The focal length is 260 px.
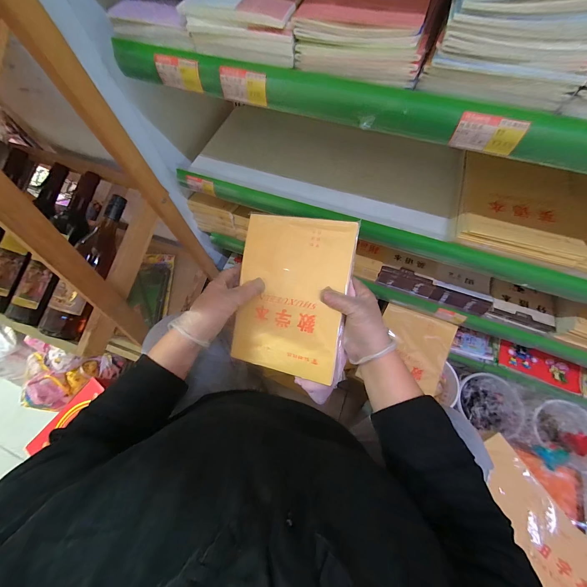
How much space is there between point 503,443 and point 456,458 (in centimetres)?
38.6

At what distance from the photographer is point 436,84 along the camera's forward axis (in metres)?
0.291

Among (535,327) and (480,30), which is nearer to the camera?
(480,30)

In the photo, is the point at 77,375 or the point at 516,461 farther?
the point at 77,375

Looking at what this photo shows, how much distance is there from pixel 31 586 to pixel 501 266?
85.8cm

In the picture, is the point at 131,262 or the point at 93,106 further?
the point at 131,262

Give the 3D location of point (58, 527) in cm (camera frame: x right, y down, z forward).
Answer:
(-14.9, 14.8, 16.4)

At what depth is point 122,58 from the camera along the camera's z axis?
0.384 meters

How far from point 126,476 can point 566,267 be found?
0.649 m

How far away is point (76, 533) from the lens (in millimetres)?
164

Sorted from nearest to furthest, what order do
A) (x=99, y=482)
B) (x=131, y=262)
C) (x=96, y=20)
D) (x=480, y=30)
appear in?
(x=99, y=482) < (x=480, y=30) < (x=96, y=20) < (x=131, y=262)

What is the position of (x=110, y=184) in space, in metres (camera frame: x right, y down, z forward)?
(-0.419, -0.250, 0.589)

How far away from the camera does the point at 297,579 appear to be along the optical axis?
17.9 centimetres

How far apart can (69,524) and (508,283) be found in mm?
839

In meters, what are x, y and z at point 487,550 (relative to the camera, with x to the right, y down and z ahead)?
(0.184, 0.243, 0.244)

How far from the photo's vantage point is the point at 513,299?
2.031 ft

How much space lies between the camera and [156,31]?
0.347m

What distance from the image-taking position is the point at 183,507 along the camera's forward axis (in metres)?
0.191

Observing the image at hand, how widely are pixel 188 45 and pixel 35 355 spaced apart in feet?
3.075

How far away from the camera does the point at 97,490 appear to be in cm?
18.5

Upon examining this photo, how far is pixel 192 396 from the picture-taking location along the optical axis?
477 millimetres

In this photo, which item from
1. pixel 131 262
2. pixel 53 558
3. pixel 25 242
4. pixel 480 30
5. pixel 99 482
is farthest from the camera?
pixel 131 262
